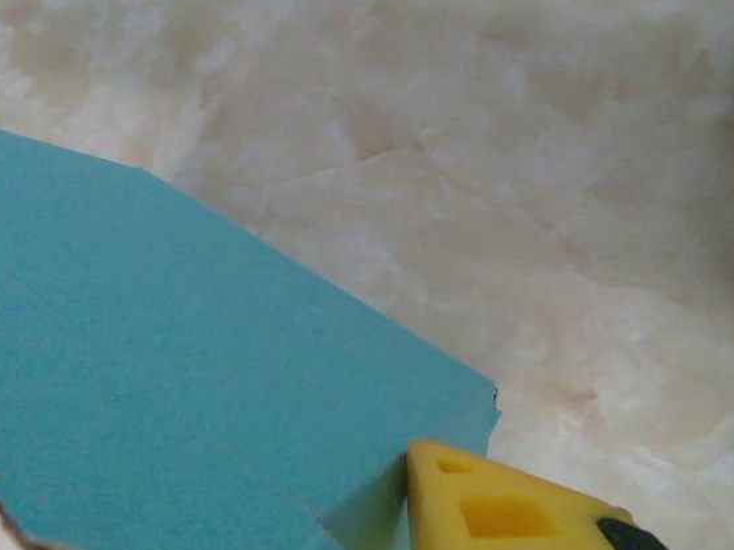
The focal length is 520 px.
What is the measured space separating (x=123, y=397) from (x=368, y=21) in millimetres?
236

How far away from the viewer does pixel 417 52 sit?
249 mm

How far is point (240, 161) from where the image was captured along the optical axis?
0.264m

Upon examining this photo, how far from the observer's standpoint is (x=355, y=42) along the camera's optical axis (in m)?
0.258

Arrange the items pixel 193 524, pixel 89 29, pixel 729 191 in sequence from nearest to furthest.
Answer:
pixel 193 524 → pixel 729 191 → pixel 89 29

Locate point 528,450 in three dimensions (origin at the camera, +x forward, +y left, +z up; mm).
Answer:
(209, -65, -70)

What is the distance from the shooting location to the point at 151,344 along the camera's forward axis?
0.092 meters

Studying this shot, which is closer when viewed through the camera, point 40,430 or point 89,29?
point 40,430

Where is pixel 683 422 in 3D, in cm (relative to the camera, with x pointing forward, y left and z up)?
(19.7, -12.0, -5.6)

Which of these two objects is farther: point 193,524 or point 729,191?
point 729,191

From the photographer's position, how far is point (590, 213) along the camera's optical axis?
0.713 feet

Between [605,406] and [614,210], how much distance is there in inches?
3.14

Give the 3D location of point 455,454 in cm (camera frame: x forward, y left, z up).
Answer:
(8.3, -1.4, -2.9)

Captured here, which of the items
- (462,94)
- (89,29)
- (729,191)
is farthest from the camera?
(89,29)

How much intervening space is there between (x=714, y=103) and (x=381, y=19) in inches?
6.08

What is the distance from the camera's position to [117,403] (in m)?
0.074

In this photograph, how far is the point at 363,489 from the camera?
7.9 centimetres

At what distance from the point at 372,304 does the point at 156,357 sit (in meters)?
0.150

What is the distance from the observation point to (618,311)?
0.209 m

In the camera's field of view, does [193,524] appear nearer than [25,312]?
Yes

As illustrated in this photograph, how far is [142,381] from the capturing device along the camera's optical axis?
8.1 centimetres

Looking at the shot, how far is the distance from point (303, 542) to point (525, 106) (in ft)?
0.707

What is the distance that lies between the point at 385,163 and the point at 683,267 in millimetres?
133
